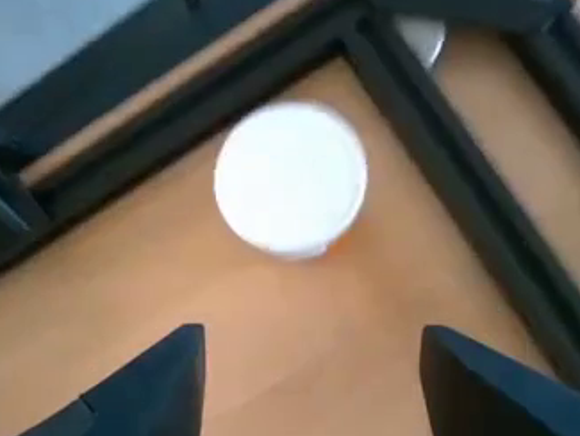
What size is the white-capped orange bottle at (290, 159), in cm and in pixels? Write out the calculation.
Physical size ~ 4.5 cm
Opposite edges: (290, 102), (290, 254)
Apparent size = 254 - 102 = 152 px
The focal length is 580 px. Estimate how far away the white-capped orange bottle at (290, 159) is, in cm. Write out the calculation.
Depth = focal length * physical size / apparent size = 580 * 4.5 / 152 = 17.2 cm
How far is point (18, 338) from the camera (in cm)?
25.4
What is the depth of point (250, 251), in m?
0.239
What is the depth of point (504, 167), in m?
0.224
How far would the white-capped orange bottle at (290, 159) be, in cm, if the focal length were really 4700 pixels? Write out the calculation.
Depth = focal length * physical size / apparent size = 4700 * 4.5 / 152 = 139.1 cm
